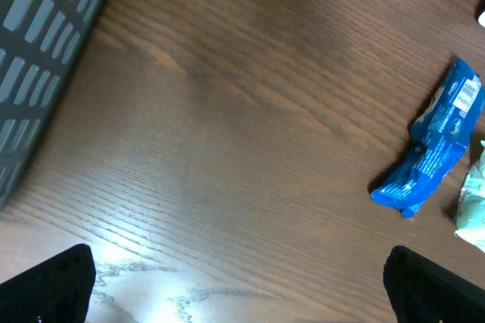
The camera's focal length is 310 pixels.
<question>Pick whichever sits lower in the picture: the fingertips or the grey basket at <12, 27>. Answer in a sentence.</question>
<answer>In the picture, the fingertips appear lower than the grey basket at <12, 27>.</answer>
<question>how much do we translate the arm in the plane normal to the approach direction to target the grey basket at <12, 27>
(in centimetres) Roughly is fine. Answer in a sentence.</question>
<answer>I'd say 12 centimeters left and 6 centimeters up.</answer>
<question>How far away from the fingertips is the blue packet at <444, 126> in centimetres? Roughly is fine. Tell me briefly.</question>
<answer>Around 30 centimeters, I'd say.</answer>
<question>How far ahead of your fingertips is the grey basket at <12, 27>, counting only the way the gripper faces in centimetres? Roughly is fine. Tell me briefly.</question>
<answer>About 11 centimeters along the axis.</answer>
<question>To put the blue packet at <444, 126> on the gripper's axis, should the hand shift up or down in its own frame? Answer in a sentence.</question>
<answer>It's down in the gripper's frame.</answer>
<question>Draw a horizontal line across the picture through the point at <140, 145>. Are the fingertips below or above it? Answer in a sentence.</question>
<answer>In the picture, the fingertips are below the point at <140, 145>.</answer>
